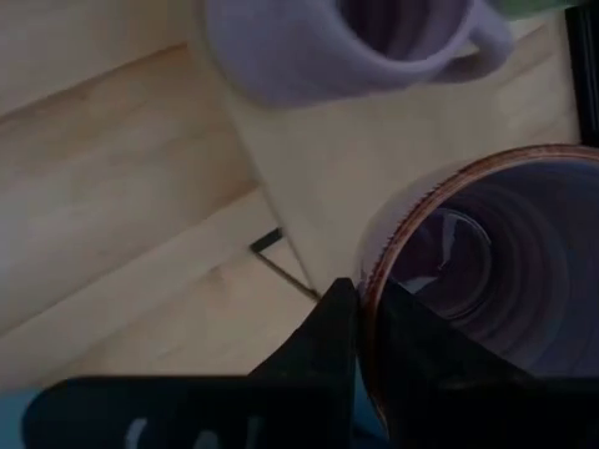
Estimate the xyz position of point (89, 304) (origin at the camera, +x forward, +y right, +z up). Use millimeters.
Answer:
(352, -176, -68)

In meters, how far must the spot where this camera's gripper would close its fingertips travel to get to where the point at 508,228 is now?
0.070

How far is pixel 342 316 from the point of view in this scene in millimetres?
79

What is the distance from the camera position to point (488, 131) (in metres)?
0.319

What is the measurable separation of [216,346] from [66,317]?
13.6 centimetres

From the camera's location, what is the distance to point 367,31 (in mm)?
209

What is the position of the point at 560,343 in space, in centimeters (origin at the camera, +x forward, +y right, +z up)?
(12.8, 8.8, -4.0)

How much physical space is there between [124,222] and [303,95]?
0.223m

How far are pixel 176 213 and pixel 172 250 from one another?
3.3cm

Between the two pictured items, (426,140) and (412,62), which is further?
(426,140)

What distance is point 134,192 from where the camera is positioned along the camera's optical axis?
34.9 centimetres

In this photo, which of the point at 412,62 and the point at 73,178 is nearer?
the point at 412,62

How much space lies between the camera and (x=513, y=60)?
50.8 cm

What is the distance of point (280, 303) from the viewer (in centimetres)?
43.6

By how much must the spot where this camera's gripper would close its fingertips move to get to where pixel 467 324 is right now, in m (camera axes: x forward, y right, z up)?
(0.044, 0.047, -0.019)

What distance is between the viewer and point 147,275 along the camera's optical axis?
1.206 ft

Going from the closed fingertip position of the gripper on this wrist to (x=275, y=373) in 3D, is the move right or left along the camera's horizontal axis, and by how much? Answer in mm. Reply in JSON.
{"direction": "left", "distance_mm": 22}

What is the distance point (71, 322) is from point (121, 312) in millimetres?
38

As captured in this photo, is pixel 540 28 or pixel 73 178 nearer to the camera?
pixel 73 178

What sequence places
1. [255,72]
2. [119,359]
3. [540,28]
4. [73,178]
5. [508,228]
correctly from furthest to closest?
[540,28]
[119,359]
[73,178]
[255,72]
[508,228]

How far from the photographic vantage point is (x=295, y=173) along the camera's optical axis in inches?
10.00

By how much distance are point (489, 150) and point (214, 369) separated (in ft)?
1.101

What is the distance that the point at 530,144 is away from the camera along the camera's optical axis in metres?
0.557

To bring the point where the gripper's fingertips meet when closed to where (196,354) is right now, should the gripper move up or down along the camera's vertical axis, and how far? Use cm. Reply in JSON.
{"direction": "down", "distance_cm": 10.9}

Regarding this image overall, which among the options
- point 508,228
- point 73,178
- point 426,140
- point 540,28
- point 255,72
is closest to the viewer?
point 508,228

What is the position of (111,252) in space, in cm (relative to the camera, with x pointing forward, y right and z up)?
(35.1, -15.7, -2.4)

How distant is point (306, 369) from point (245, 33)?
0.518ft
